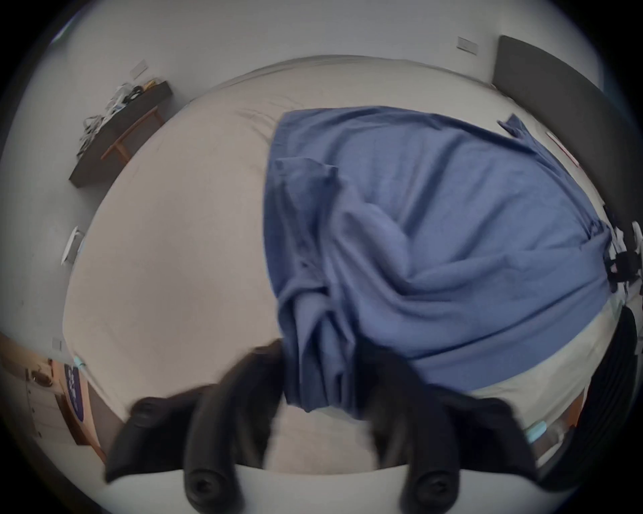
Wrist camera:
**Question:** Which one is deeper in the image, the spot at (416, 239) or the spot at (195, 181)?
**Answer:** the spot at (195, 181)

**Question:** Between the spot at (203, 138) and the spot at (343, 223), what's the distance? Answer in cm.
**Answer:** around 34.1 centimetres

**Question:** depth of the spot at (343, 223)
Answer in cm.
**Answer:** around 18.7 centimetres

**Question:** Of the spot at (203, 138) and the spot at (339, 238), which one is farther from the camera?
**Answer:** the spot at (203, 138)

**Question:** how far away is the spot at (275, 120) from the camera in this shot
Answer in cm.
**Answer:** around 26.0 centimetres

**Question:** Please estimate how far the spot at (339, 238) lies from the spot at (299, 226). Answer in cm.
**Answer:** around 4.5 centimetres

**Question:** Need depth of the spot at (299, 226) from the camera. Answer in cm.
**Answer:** around 19.7 centimetres

